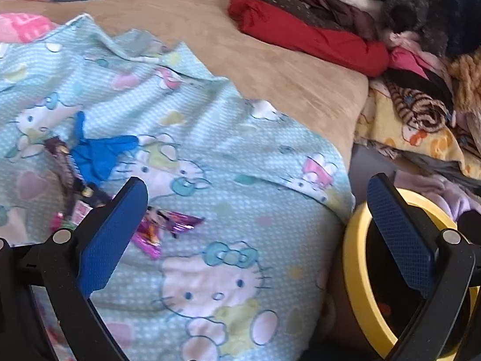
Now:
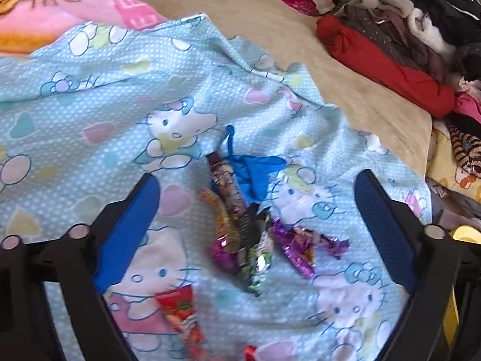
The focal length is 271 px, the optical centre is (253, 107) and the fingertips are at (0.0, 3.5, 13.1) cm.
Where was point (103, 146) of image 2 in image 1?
out of view
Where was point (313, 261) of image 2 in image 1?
[155, 241]
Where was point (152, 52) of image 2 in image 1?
[29, 59]
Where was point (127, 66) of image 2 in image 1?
[8, 75]
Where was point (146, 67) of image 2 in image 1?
[24, 73]
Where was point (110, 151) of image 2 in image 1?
out of view
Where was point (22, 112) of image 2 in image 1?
out of view
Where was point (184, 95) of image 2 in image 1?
[51, 92]
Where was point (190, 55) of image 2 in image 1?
[62, 55]
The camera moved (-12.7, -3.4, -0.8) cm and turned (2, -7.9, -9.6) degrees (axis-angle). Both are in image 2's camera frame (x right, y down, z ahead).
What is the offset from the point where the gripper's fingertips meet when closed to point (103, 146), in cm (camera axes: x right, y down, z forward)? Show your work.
Match in image 1: out of view, so can't triangulate
Depth by eye ≈ 21.5 cm
Right of the camera ≈ -13.6 cm
Down from the camera ≈ 3.6 cm
Offset = (right, down, depth) − fingertips = (-13.6, 3.6, 21.5) − (0.0, 3.5, 13.1) = (-13.6, 0.1, 8.4) cm
Between the fingers? no
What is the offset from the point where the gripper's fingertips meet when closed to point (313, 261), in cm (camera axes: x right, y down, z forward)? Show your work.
Match in image 1: (155, 241)
Lens distortion: too large to triangulate
Depth by eye ≈ 21.1 cm
Right of the camera ≈ 5.4 cm
Down from the camera ≈ 14.0 cm
Offset = (right, down, depth) − fingertips = (5.4, 14.0, 21.1) − (0.0, 3.5, 13.1) = (5.4, 10.5, 8.0) cm
Between the fingers? no
